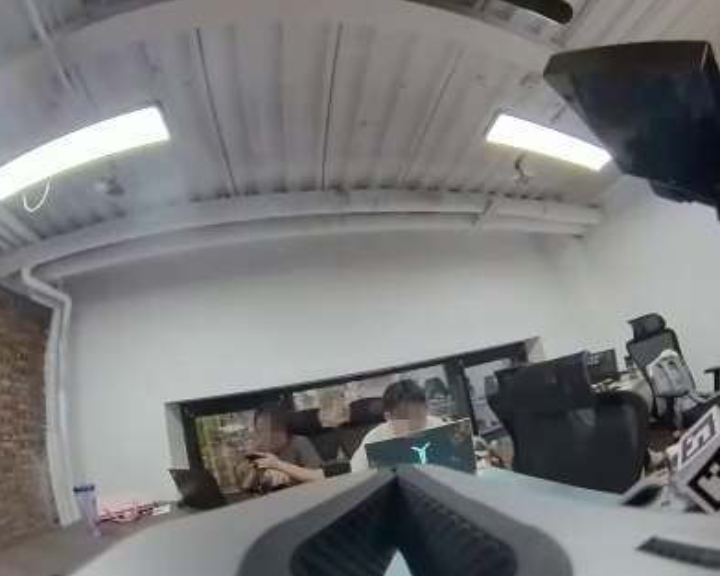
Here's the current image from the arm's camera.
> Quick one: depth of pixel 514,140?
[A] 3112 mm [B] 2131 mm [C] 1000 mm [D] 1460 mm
D
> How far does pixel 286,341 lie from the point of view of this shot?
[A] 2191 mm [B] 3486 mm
A
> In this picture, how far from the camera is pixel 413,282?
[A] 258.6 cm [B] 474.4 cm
A
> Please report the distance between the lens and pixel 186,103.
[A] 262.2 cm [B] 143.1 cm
B
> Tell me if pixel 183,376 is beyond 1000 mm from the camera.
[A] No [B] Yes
B
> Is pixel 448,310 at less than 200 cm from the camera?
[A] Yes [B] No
B
